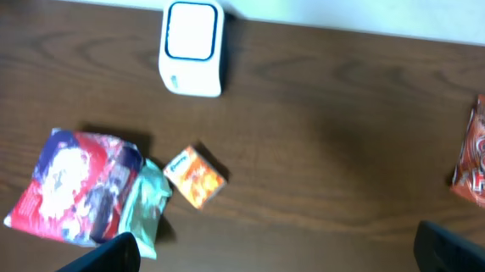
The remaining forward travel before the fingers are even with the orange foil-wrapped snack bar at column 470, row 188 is 24.6 centimeters.
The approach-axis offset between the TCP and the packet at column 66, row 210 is 19.1 centimeters.
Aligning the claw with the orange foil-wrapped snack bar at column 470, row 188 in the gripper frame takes 27.2 centimeters right and 13.0 centimeters down.
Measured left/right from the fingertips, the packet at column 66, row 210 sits 24.2 centimeters left.
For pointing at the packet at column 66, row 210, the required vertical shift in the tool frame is down.
